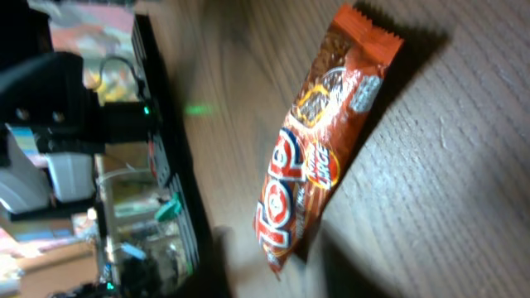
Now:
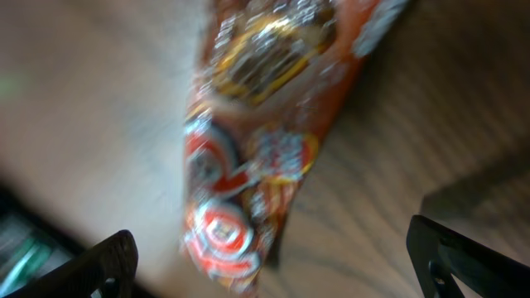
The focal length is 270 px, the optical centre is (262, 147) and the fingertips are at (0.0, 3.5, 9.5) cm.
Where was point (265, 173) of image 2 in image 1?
[310, 174]
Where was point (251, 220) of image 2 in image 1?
[293, 204]
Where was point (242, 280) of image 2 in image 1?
[274, 249]
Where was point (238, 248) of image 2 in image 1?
[279, 221]
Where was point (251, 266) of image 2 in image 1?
[282, 242]
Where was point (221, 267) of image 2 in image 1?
[267, 232]
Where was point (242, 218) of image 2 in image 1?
[288, 200]
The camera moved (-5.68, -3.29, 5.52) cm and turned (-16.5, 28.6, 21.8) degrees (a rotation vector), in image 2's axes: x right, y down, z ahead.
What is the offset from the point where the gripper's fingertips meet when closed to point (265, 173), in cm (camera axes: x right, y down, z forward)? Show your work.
Match in image 1: (310, 174)
Lens distortion: small
With the camera's turn undone = (310, 174) rotated by (16.5, -28.6, -21.8) degrees = (165, 101)
Disparity in x = 165 - 265 = -100 px
Pixels from centre = 165 - 262 = -97 px
Depth = (focal length * move right - pixels from centre * move ahead) / disparity = (270 * (-5.68) - (-97) * 5.52) / (-100) = (-1533.6 - (-535.44)) / (-100) = -998.16 / (-100) = 10.0 cm
Right of the camera = (x - centre x) * depth / focal length = (265 - 262) * 10.0 / 270 = 0.1 cm
Down from the camera = (y - centre y) * depth / focal length = (173 - 147) * 10.0 / 270 = 1.0 cm
Offset = (right, down, depth) - fingertips = (0.1, 1.0, 10.0) - (0.0, 3.5, 9.5) = (0.1, -2.5, 0.5) cm
Between the fingers? no
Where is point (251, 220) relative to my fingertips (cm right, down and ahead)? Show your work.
Match in image 1: (293, 204)
Lens distortion: small
With the camera's turn undone = (293, 204) rotated by (16.5, -28.6, -21.8) degrees = (161, 137)
Disparity in x = 161 - 251 = -90 px
Pixels from centre = 161 - 262 = -101 px
Depth = (focal length * move right - pixels from centre * move ahead) / disparity = (270 * (-5.68) - (-101) * 5.52) / (-90) = (-1533.6 - (-557.52)) / (-90) = -976.08 / (-90) = 10.8 cm
Right of the camera = (x - centre x) * depth / focal length = (251 - 262) * 10.8 / 270 = -0.4 cm
Down from the camera = (y - centre y) * depth / focal length = (220 - 147) * 10.8 / 270 = 2.9 cm
Offset = (right, down, depth) - fingertips = (-0.4, 2.9, 10.8) - (0.0, 3.5, 9.5) = (-0.4, -0.6, 1.3) cm
Between the fingers? maybe
